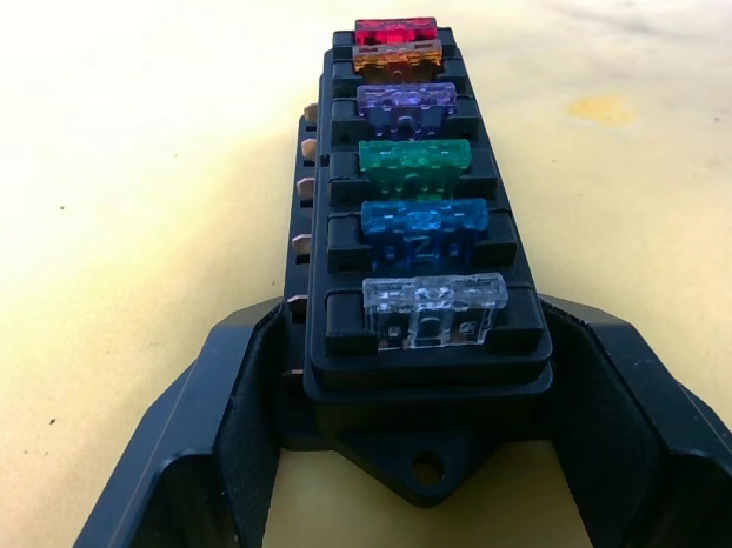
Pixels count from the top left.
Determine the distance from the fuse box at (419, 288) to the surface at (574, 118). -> around 12 cm
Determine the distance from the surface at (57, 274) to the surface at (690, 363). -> around 15 cm
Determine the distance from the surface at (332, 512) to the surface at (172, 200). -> around 9 cm
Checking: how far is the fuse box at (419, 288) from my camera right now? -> around 7 cm
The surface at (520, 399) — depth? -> around 7 cm
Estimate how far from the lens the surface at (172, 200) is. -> around 13 cm
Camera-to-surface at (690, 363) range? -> around 10 cm
